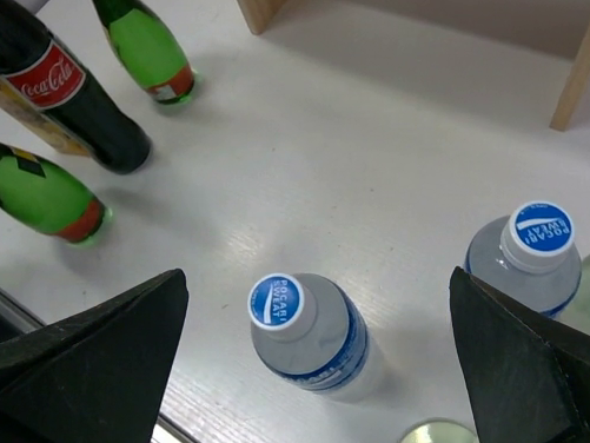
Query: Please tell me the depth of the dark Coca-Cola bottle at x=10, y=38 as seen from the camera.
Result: 377 mm.
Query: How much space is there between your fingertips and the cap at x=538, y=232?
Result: 120 mm.
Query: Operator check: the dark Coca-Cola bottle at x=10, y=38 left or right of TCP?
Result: Left.
